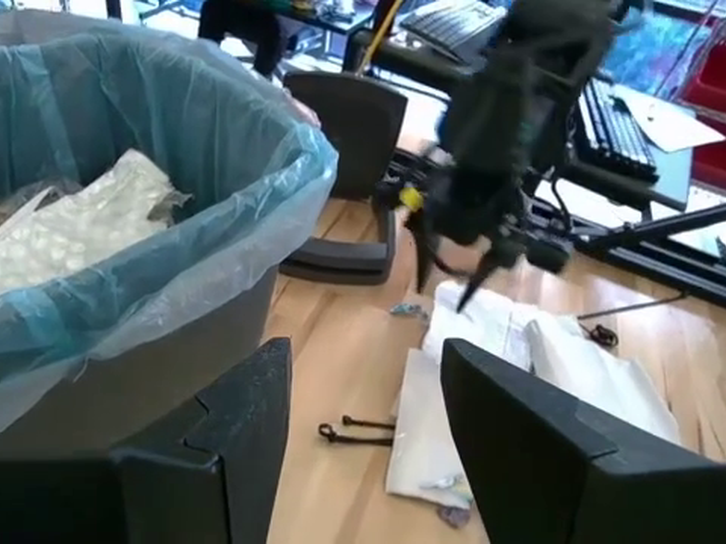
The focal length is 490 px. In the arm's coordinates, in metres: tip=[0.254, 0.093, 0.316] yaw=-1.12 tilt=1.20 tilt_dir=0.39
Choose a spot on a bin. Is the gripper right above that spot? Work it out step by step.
Bin: at (6, 105)
Where the gripper would land: below the picture
Offset right in the picture ≈ -0.180 m
Offset up in the picture ≈ 0.198 m
Picture right, in the arm's axes = (cos(yaw), sin(yaw)) = (cos(-1.12), sin(-1.12)) = (0.436, -0.900)
Picture up, in the arm's axes = (-sin(yaw), cos(yaw)) = (0.900, 0.436)
Move = offset right × picture right + offset up × picture up = -0.180 × (0.436, -0.900) + 0.198 × (0.900, 0.436) = (0.100, 0.248) m
Goal = tip + move = (0.254, 0.093) + (0.100, 0.248) = (0.354, 0.341) m
Distance to move = √(0.100² + 0.248²) = 0.267 m
Lined up (within 0.02 m)? 0.267 ≥ 0.02, so no
